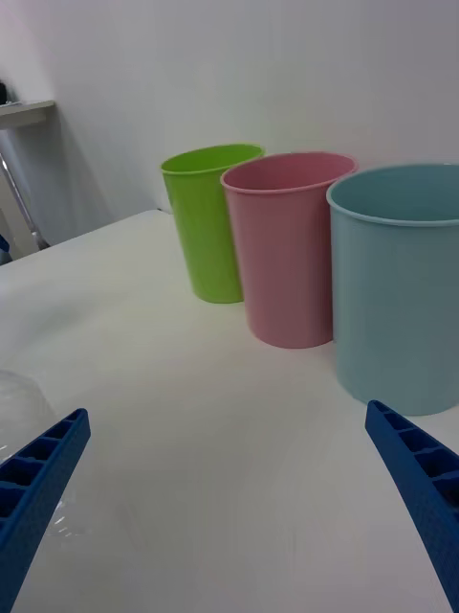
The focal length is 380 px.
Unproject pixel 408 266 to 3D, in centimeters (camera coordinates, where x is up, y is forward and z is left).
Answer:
(3.5, 30.6, -15.0)

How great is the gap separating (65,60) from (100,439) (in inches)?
49.72

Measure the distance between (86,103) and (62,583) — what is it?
4.245 feet

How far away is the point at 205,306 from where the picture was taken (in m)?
0.640

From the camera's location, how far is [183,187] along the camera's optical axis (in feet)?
1.735

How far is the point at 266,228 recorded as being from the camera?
16.61 inches

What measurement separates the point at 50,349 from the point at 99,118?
87.6cm

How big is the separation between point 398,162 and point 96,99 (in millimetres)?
987

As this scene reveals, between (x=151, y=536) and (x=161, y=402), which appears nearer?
(x=151, y=536)

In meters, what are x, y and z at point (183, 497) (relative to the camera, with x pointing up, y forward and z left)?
(-0.182, 0.362, 0.041)

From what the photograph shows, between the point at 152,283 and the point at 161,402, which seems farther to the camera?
the point at 152,283

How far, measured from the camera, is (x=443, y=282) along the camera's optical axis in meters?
0.305

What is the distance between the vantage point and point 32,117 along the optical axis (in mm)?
1473

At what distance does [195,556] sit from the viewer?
316mm

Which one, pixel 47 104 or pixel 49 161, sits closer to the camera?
pixel 47 104

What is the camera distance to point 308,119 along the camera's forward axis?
0.587 m

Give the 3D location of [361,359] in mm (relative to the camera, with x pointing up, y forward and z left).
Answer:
(-52, 391, -142)

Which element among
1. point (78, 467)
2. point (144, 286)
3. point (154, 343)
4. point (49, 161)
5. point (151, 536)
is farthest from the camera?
point (49, 161)

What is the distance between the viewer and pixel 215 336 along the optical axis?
56.4 centimetres

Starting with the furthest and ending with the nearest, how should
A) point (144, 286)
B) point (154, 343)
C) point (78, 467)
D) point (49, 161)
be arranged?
point (49, 161) → point (144, 286) → point (154, 343) → point (78, 467)

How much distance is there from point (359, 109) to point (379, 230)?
312 mm

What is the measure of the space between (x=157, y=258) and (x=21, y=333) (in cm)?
31.1

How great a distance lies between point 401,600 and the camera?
272mm
